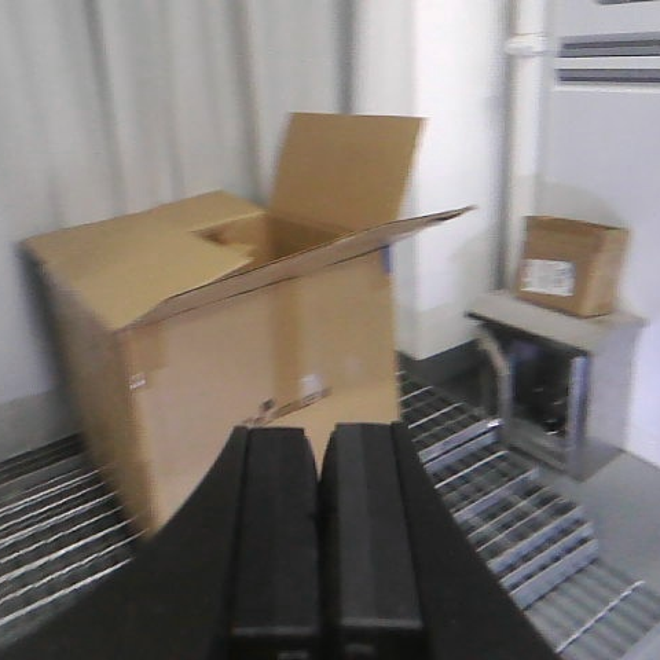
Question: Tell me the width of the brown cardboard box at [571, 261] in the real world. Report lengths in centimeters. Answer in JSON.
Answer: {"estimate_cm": 21.3}

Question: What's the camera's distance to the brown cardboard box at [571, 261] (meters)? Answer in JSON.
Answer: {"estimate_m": 1.548}

